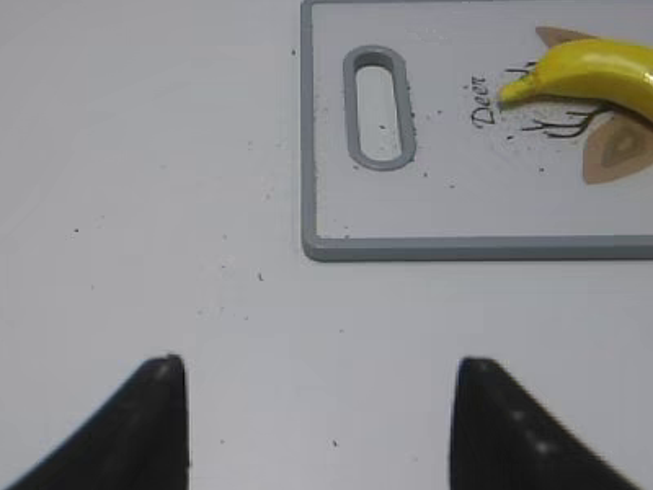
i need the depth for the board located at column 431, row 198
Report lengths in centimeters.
44.5 cm
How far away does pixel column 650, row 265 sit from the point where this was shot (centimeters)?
42.4 cm
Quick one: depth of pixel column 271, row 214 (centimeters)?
44.3 cm
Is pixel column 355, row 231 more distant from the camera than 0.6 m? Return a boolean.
False
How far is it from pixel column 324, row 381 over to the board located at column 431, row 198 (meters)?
0.126 m
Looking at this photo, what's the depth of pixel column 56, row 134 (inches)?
18.9 in
